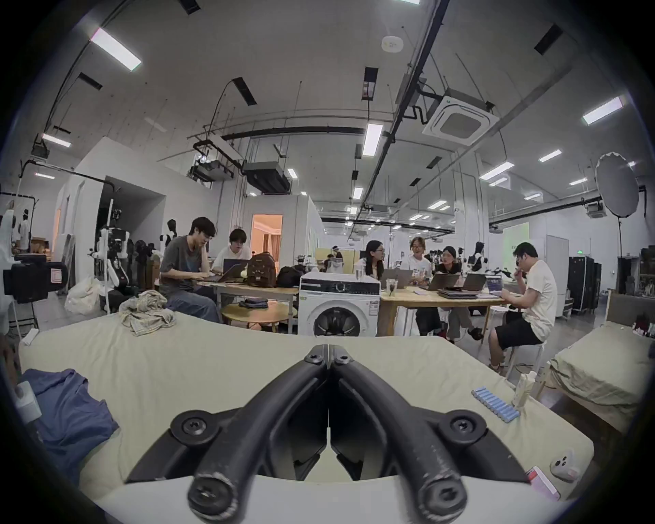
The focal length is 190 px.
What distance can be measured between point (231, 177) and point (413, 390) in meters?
6.79

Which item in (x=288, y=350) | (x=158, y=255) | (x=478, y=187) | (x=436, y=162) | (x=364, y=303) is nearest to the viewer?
(x=288, y=350)

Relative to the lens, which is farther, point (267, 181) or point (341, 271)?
point (341, 271)

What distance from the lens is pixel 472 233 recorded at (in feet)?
16.56

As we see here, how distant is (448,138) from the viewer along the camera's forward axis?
100.76 inches

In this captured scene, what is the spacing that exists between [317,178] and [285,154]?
5.573 ft

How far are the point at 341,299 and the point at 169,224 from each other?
12.198 ft

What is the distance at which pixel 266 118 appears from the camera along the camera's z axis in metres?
4.43

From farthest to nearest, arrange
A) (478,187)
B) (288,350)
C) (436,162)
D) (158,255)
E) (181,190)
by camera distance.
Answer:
1. (436,162)
2. (478,187)
3. (181,190)
4. (158,255)
5. (288,350)

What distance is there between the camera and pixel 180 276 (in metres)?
1.37

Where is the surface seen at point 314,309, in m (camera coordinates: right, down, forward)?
(-0.094, 0.343, 1.378)

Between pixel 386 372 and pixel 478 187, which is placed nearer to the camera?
pixel 386 372

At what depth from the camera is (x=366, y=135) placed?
10.511 feet

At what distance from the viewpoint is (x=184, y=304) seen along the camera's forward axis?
1337 mm

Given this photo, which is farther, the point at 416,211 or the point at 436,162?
the point at 416,211

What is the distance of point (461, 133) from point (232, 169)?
6.34 m

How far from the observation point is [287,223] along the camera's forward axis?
6.28 metres

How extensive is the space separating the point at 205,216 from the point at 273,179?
97.21 inches

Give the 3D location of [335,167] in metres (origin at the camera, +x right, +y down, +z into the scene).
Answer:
(0.312, -3.769, 7.144)

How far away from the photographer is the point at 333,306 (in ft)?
4.49

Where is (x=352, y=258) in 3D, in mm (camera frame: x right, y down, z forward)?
(973, -161, 7338)

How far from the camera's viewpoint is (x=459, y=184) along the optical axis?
17.408 feet

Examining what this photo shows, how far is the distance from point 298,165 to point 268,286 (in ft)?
22.24
